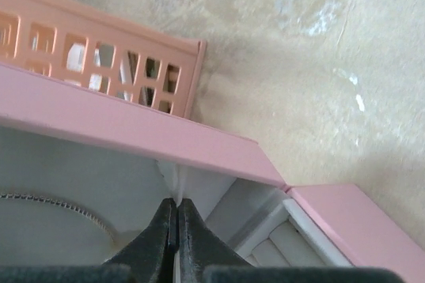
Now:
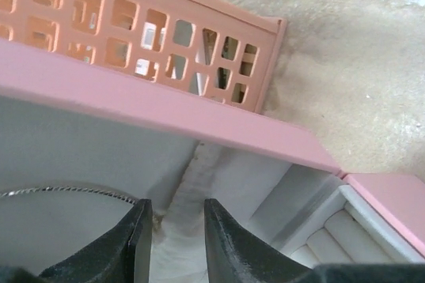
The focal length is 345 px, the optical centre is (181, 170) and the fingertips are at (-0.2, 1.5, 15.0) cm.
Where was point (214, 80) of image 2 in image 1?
[138, 97]
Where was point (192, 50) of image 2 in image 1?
[114, 70]
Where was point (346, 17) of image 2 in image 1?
[254, 43]
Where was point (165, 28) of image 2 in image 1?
[85, 50]
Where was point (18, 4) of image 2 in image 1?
out of view
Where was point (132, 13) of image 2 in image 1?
[50, 36]
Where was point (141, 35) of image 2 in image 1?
[64, 57]
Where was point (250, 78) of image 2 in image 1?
[174, 95]
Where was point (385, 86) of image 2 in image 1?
[287, 104]
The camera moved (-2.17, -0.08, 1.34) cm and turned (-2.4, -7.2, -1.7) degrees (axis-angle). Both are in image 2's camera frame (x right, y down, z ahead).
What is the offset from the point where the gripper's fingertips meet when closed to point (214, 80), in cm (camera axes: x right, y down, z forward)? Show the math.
Match in image 1: (138, 97)
Lens distortion: small
Corrected for the turn = (138, 97) rotated by (2.4, 7.2, 1.7) degrees = (184, 82)
Parallax in x = 184 - 214 = -30 px
Pixels from centre = 184 - 181 = 3 px
Depth = (focal length * move right - pixels from centre * move ahead) / parallax = (345 * (-2.17) - 3 * 1.34) / (-30) = (-748.65 - 4.02) / (-30) = -752.67 / (-30) = 25.1 cm
Right of the camera = (x - centre x) * depth / focal length = (214 - 181) * 25.1 / 345 = 2.4 cm
Down from the camera = (y - centre y) * depth / focal length = (80 - 170) * 25.1 / 345 = -6.5 cm
From the fingertips = (right, down, depth) - fingertips = (2.4, -6.5, 25.1) - (-0.2, 1.5, 15.0) = (2.6, -8.0, 10.1) cm
Between the fingers? no
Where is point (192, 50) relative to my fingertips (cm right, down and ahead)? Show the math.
Match in image 1: (114, 70)
Lens distortion: small
Corrected for the turn = (114, 70) rotated by (2.4, 7.2, 1.7) degrees = (161, 55)
Parallax in x = 161 - 192 = -31 px
Pixels from centre = 161 - 181 = -20 px
Depth = (focal length * move right - pixels from centre * move ahead) / parallax = (345 * (-2.17) - (-20) * 1.34) / (-31) = (-748.65 - (-26.8)) / (-31) = -721.85 / (-31) = 23.3 cm
Right of the camera = (x - centre x) * depth / focal length = (192 - 181) * 23.3 / 345 = 0.7 cm
Down from the camera = (y - centre y) * depth / focal length = (50 - 170) * 23.3 / 345 = -8.1 cm
From the fingertips = (right, down, depth) - fingertips = (0.7, -8.1, 23.3) - (-0.2, 1.5, 15.0) = (0.9, -9.6, 8.3) cm
Between the fingers? no
